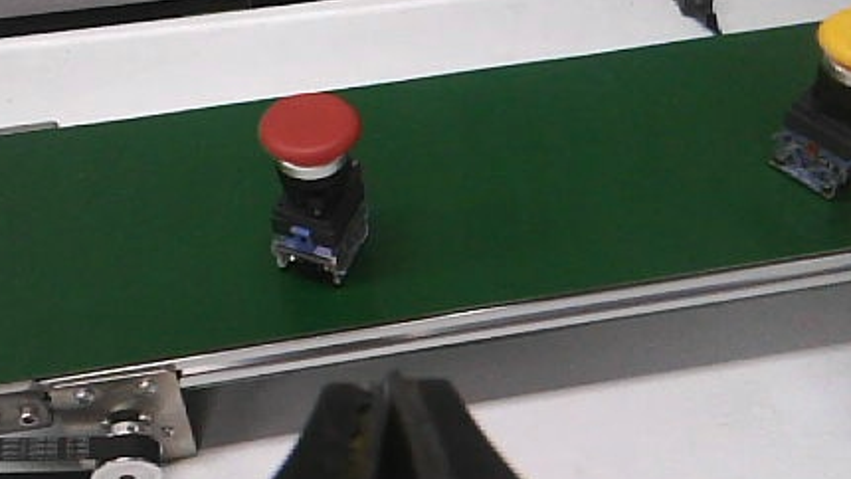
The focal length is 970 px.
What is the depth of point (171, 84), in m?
0.605
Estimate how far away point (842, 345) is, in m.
0.458
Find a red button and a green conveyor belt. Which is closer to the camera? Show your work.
Red button: pixel (307, 129), depth ~ 35.1 cm
Green conveyor belt: pixel (88, 246), depth ~ 42.5 cm
Compare the depths: 35.1 < 42.5
Closer to the camera: red button
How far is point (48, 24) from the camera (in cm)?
64.7
